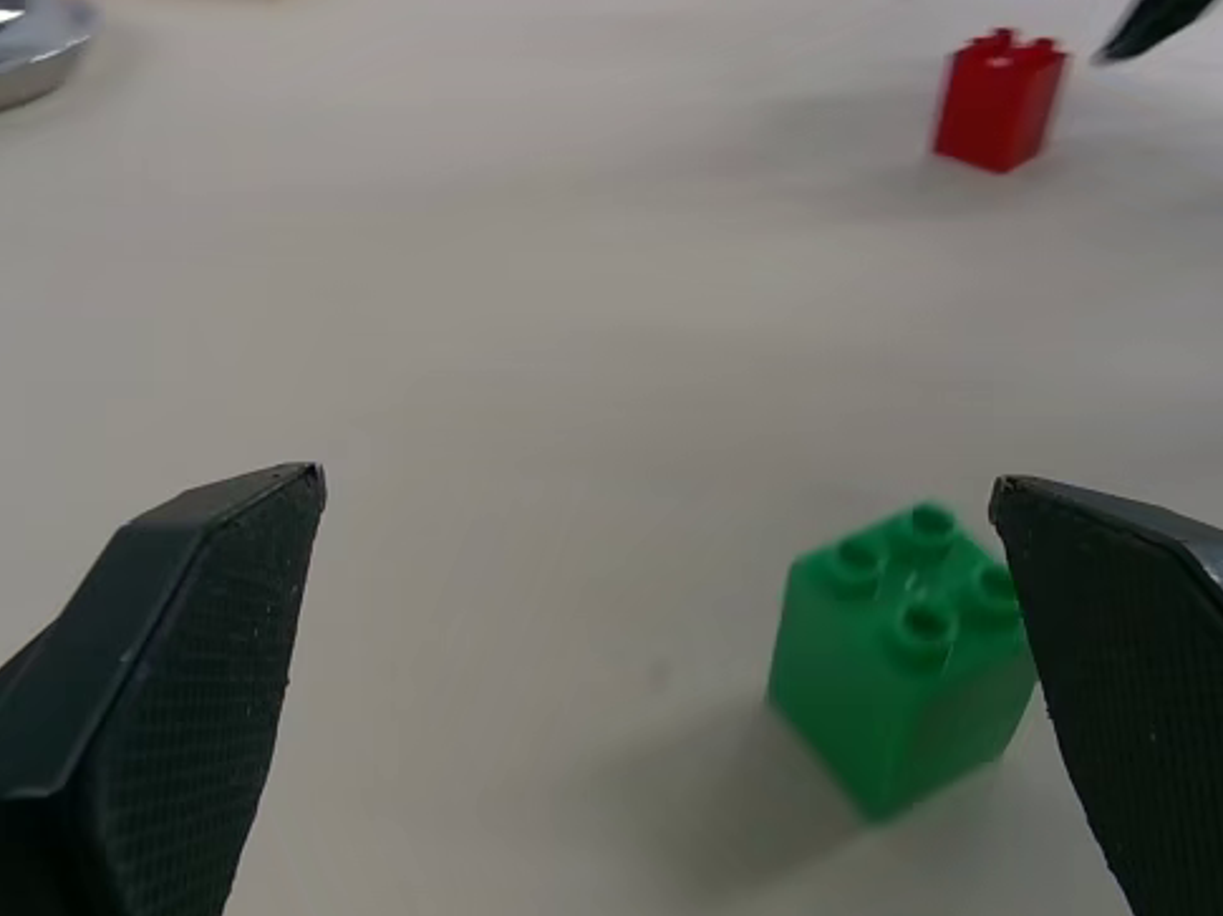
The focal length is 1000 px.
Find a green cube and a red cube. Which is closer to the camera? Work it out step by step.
Green cube: at (901, 677), depth ≈ 15.4 cm
Red cube: at (1002, 87), depth ≈ 35.6 cm
Depths: 15.4 < 35.6
Closer: green cube
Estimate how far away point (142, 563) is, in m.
0.071
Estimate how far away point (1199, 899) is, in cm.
6.8
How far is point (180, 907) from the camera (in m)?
0.067
